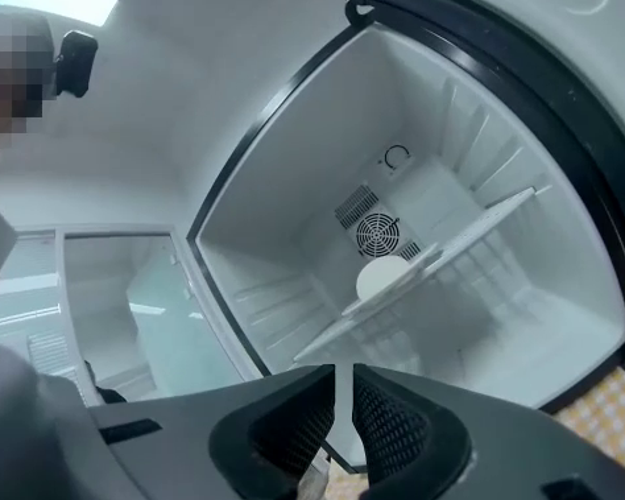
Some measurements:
Which one is farther, camera-wise: the surface at 223,284 or the surface at 220,100?
Answer:
the surface at 220,100
From where this photo was taken, how far away is the surface at 485,385?
Answer:
15.2 centimeters
I need the actual distance from the surface at 383,156 to the surface at 495,302, not the on-screen one.
Answer:
33.8 centimeters
Next, the distance between the surface at 485,385 and the surface at 392,193.
Answer:
33.3 centimeters
i need the depth for the surface at 392,193
Answer:
34.2 centimeters
Please report the distance between the lens and the surface at 383,156.
Answer:
34.5 centimeters
Please tell me the depth of the surface at 495,302 as seen from the camera.
Answer:
25.3 centimeters
